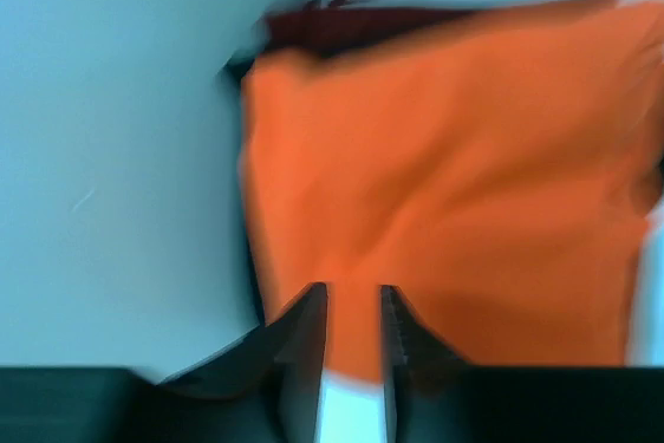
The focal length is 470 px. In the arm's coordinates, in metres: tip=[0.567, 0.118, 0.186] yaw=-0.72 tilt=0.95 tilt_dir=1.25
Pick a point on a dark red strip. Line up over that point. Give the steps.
Dark red strip: pixel (319, 27)
Spot straight below the gripper: (452, 268)
Error right in the image ≈ -0.105 m
Error up in the image ≈ 0.154 m
Image right, in the arm's axes = (cos(yaw), sin(yaw)) = (cos(-0.72), sin(-0.72)) = (0.752, -0.659)
Image up, in the arm's axes = (-sin(yaw), cos(yaw)) = (0.659, 0.752)
Move = error right × image right + error up × image up = -0.105 × (0.752, -0.659) + 0.154 × (0.659, 0.752) = (0.023, 0.185) m
New position = tip + move = (0.567, 0.118) + (0.023, 0.185) = (0.590, 0.303) m
Length of the move = √(0.023² + 0.185²) = 0.186 m
Lined up to begin with (within 0.02 m)? 0.186 ≥ 0.02, so no
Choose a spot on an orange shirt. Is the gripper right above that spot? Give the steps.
Orange shirt: pixel (461, 178)
Spot straight below the gripper: (452, 268)
Error right in the image ≈ 0.005 m
Error up in the image ≈ 0.044 m
Image right, in the arm's axes = (cos(yaw), sin(yaw)) = (cos(-0.72), sin(-0.72)) = (0.752, -0.659)
Image up, in the arm's axes = (-sin(yaw), cos(yaw)) = (0.659, 0.752)
Move = error right × image right + error up × image up = 0.005 × (0.752, -0.659) + 0.044 × (0.659, 0.752) = (0.033, 0.030) m
New position = tip + move = (0.567, 0.118) + (0.033, 0.030) = (0.600, 0.148) m
Length of the move = √(0.033² + 0.030²) = 0.045 m
Lined up (within 0.02 m)? 0.045 ≥ 0.02, so no
